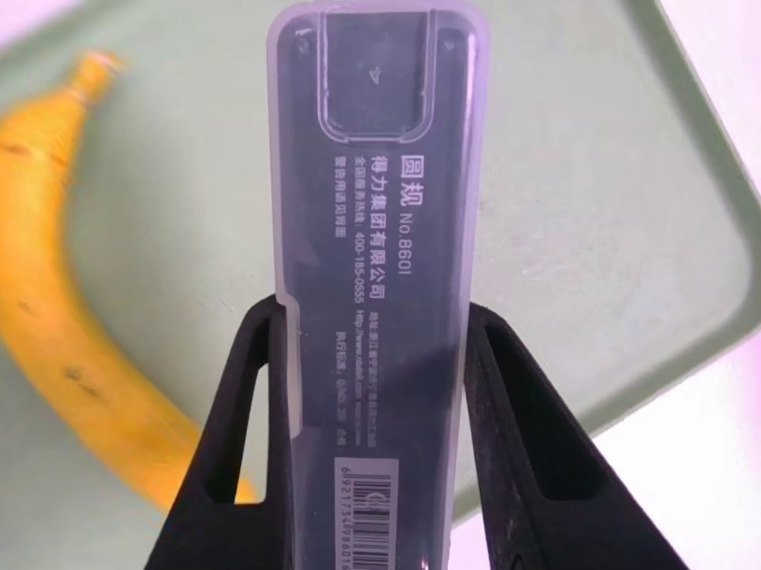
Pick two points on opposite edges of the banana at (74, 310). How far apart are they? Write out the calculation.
True size ≈ 14.1 cm
Endpoints: (28, 101), (109, 469)
Size in pixels = √((109 - 28)² + (469 - 101)²) = 377 px
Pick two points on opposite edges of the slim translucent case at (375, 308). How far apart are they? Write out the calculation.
True size ≈ 4.2 cm
Endpoints: (287, 308), (467, 308)
Size in pixels = 467 - 287 = 180 px
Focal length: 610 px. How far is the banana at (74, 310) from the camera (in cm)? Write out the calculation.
Depth = focal length · true size / size in pixels = 610 · 14.1 / 377 = 22.8 cm
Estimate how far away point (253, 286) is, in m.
0.259
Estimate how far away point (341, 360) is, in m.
0.144
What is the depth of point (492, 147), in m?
0.266
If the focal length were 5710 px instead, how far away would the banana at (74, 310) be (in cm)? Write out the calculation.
Depth = focal length · true size / size in pixels = 5710 · 14.1 / 377 = 213.6 cm
